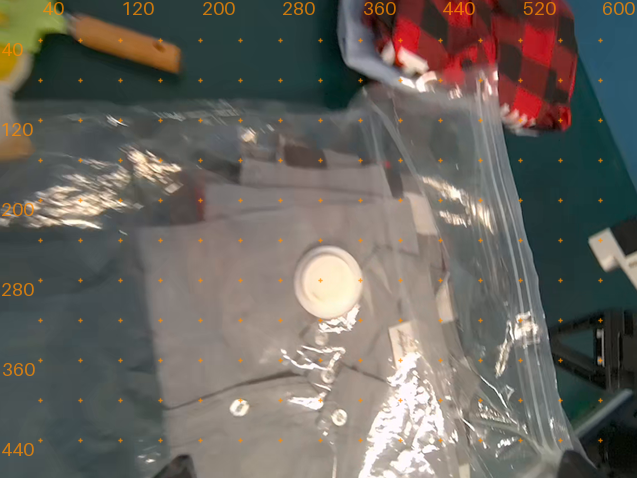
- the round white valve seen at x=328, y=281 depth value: 29.4 centimeters
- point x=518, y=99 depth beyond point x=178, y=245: 7.1 centimeters
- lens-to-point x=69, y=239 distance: 32.6 centimeters
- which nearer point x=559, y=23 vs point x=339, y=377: point x=339, y=377
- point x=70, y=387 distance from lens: 31.4 centimeters
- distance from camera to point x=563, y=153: 49.0 centimeters
